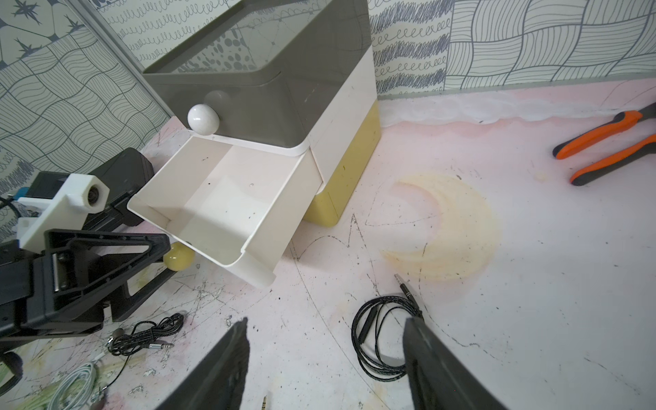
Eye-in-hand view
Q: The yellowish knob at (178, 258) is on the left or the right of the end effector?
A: Left
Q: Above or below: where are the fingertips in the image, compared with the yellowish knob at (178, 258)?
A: Below
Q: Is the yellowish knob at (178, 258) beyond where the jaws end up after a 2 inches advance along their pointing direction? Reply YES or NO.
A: YES
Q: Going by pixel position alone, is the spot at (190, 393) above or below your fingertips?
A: Below
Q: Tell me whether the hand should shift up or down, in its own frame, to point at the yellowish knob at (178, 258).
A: Down
